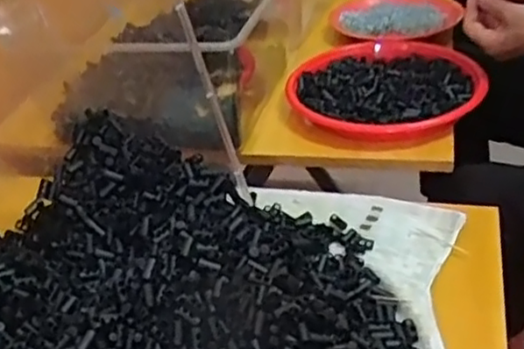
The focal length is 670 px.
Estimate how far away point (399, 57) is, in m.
0.836
